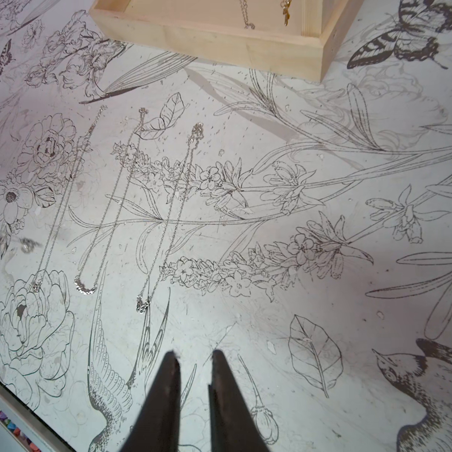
<question>Could you tell me the side and height adjustment to line the gripper up with the jewelry display stand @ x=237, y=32 (cm)? Just the number. Use signs: + is right and down.</question>
<answer>(3.9, -12.8)</answer>
<question>The jewelry display stand is how far from the camera (cm)? Just the number.</question>
<answer>22.9</answer>
